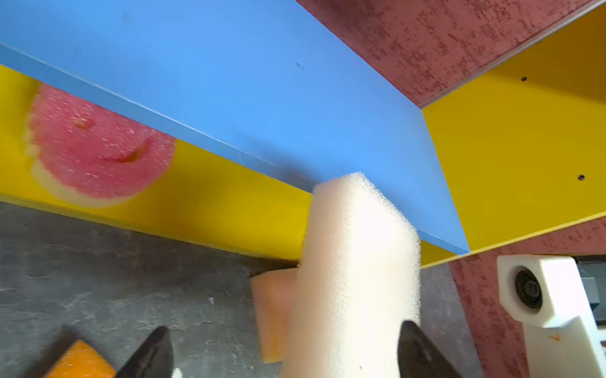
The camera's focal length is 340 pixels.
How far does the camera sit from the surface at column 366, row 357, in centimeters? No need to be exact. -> 15 cm.
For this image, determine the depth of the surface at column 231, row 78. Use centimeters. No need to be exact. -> 22 cm.
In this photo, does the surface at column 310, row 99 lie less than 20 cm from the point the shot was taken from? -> No.
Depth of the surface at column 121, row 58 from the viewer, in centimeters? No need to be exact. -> 16 cm.
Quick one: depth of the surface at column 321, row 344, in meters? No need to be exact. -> 0.14 m.
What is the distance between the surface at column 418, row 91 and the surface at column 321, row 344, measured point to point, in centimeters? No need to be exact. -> 81 cm.
